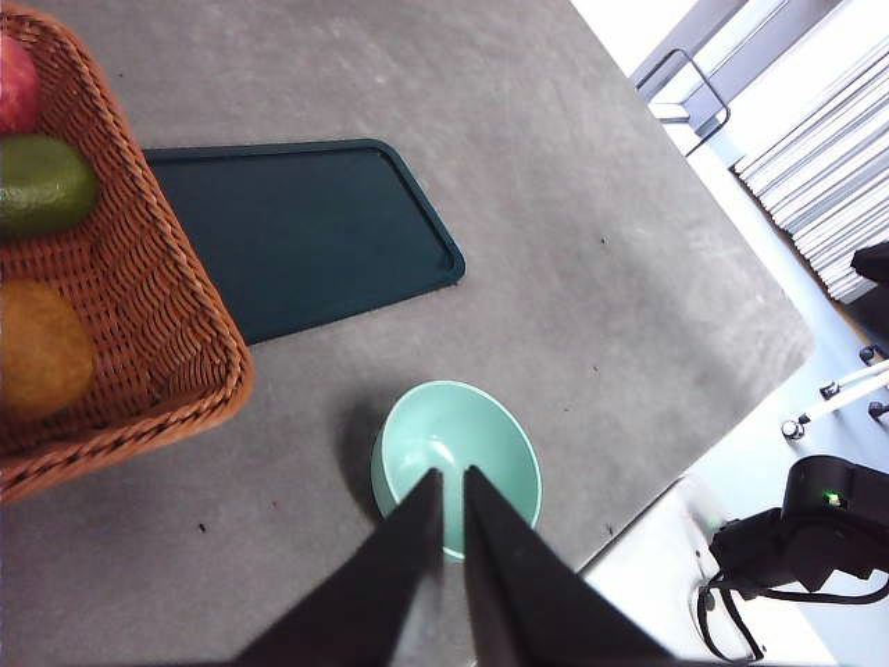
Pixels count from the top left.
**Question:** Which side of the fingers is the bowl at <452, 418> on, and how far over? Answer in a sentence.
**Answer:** That's 0.004 m to the left.

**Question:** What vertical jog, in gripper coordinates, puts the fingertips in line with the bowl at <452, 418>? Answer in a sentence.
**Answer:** It's 0.145 m down.

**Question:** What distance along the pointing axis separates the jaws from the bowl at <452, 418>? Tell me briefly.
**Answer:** Estimated 0.300 m.

